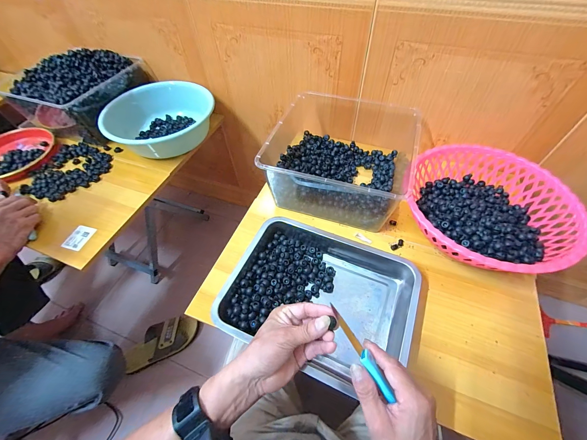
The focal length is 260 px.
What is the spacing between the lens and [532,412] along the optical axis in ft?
1.217

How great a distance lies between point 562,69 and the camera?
1.572 ft

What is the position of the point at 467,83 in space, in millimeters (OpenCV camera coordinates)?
(370, -291, 550)

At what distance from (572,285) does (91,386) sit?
1418 millimetres

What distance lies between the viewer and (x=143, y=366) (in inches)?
33.63

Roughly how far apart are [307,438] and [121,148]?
85.4 centimetres

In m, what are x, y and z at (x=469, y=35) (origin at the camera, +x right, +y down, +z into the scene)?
(0.335, -0.352, 0.492)

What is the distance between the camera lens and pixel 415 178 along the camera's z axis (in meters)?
0.570

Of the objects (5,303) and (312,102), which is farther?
(5,303)

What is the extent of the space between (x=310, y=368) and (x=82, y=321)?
3.309 feet

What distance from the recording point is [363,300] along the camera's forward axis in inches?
18.73

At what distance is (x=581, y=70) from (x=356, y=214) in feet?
1.557

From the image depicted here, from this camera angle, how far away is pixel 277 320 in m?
0.343

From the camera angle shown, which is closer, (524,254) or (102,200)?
(524,254)

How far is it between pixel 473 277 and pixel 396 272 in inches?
6.11

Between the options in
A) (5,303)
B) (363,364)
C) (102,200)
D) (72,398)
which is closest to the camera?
(363,364)

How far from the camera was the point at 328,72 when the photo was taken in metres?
0.636

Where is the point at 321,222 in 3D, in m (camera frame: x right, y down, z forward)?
(0.064, 0.006, 0.586)

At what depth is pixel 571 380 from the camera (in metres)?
0.644

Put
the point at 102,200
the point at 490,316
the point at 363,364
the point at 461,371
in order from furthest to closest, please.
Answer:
the point at 102,200 → the point at 490,316 → the point at 461,371 → the point at 363,364

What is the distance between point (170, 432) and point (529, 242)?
64.1cm

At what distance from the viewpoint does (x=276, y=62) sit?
671mm

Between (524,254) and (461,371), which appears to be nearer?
(461,371)
